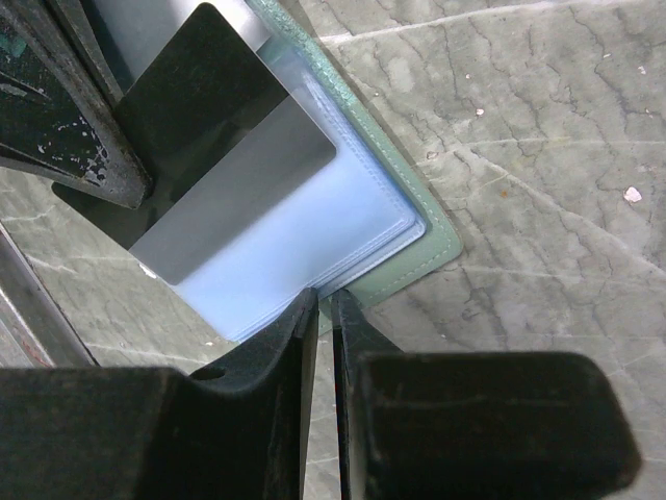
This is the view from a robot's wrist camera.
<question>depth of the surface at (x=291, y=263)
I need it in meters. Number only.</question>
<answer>0.143</answer>
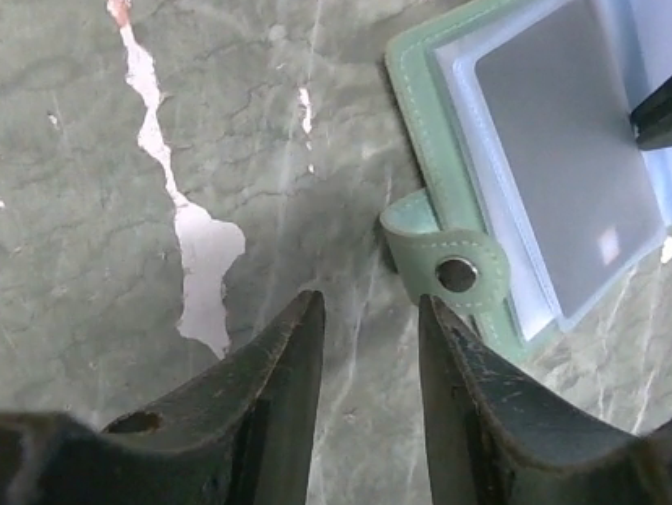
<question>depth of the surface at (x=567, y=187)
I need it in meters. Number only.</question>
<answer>0.186</answer>
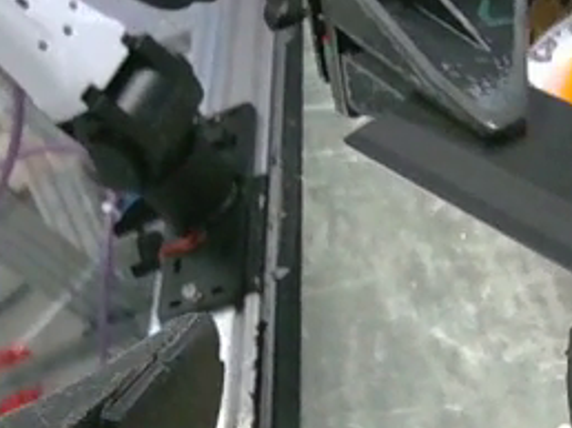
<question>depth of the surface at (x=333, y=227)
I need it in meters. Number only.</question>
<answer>0.617</answer>
